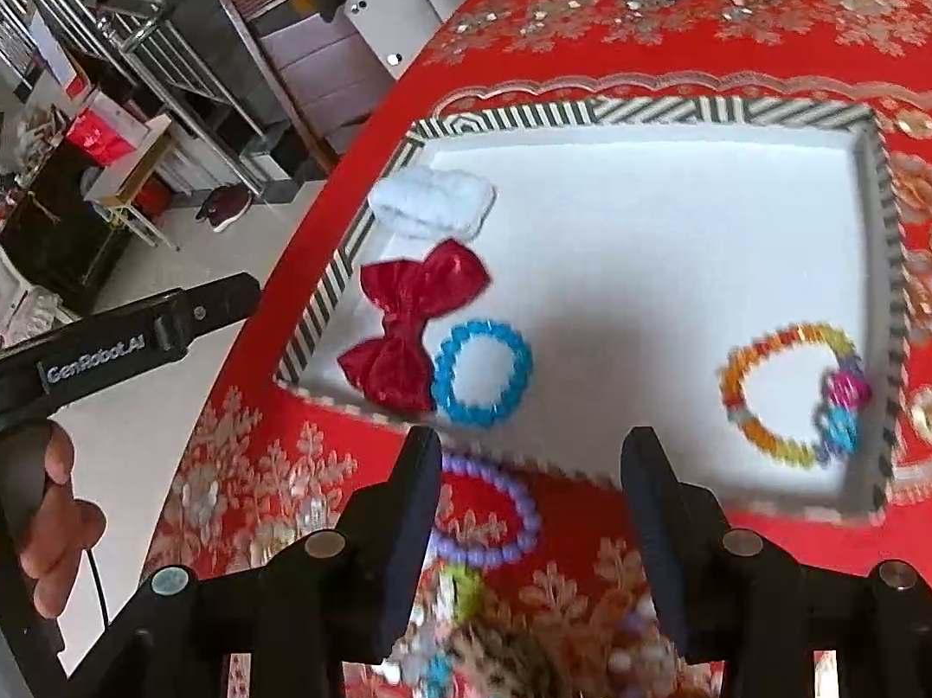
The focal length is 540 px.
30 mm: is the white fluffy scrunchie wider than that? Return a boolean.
true
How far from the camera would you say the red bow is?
about 312 mm
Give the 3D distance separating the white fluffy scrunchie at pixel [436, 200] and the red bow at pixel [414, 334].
about 89 mm
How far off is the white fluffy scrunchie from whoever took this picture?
about 337 mm
